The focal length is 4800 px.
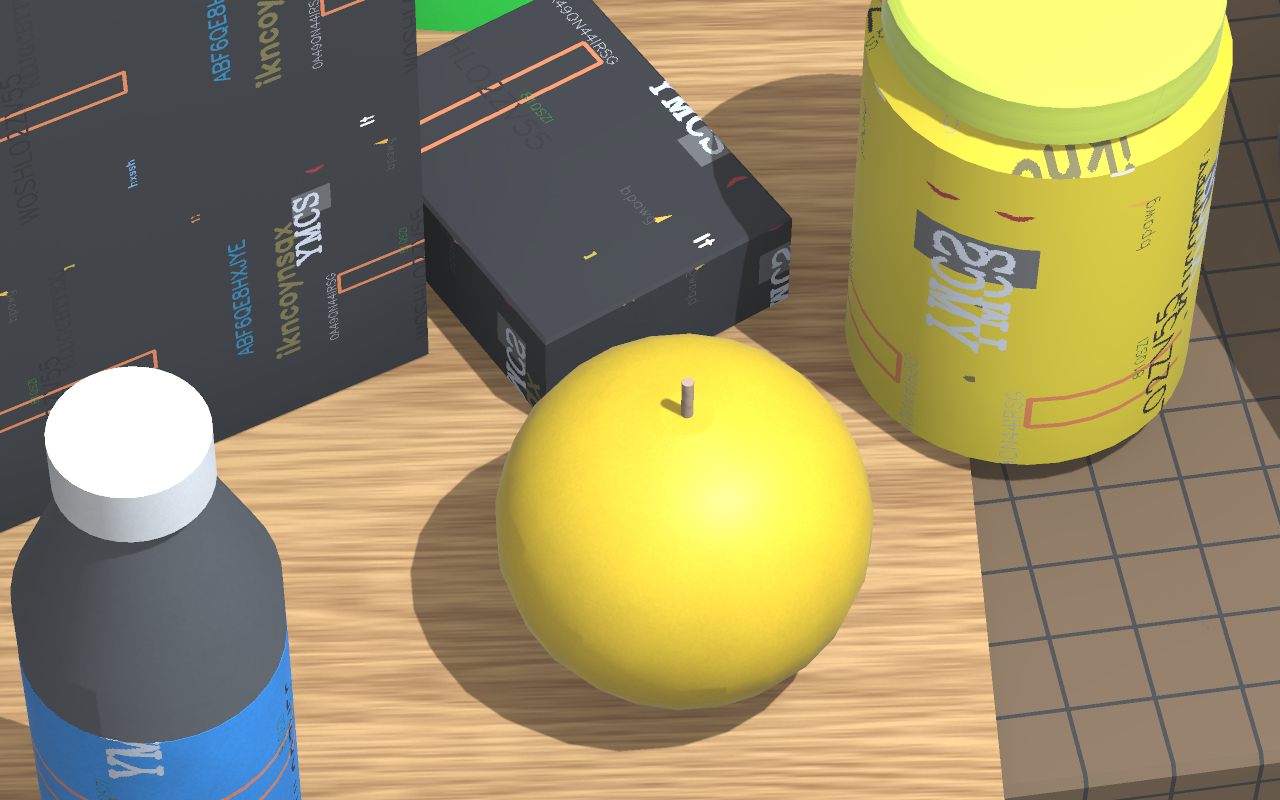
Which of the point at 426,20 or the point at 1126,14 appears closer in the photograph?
the point at 1126,14

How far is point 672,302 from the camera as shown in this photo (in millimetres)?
1049

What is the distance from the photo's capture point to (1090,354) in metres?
1.013

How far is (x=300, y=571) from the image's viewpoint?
3.369ft

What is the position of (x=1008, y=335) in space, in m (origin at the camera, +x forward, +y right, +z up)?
(1.006, 0.077, 0.014)

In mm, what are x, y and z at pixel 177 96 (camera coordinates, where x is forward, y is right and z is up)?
(959, -92, 61)

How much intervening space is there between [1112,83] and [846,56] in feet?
0.569

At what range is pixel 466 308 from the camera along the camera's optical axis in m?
1.062

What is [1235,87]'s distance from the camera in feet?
3.677

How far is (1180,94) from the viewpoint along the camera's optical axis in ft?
3.168

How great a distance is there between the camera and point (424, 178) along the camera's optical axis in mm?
1059

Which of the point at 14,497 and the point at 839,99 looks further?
the point at 839,99

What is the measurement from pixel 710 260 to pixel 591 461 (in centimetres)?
9.8

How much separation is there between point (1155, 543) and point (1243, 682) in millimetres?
40

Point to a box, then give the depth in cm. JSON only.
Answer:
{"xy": [582, 197], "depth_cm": 105.6}

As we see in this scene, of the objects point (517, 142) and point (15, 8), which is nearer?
point (15, 8)

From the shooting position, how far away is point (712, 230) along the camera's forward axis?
3.446 ft

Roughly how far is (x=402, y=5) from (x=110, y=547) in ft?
0.528
